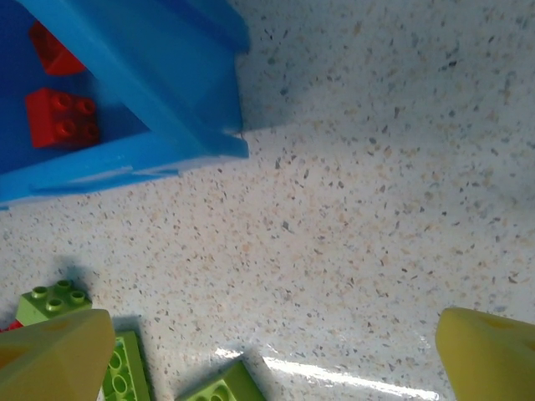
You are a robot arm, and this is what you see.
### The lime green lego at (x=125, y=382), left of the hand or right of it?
Going by the photo, left.

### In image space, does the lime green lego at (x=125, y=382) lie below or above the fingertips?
The lime green lego at (x=125, y=382) appears below the fingertips in the photo.

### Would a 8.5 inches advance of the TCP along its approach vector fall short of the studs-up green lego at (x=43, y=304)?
no

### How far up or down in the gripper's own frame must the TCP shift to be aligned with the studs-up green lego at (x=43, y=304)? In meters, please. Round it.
Go 0.08 meters down.

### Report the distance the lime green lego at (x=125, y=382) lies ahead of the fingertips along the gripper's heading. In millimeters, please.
Around 68 millimeters to go.

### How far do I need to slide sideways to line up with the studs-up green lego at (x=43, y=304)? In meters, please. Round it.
Should be 0.15 meters to the left.

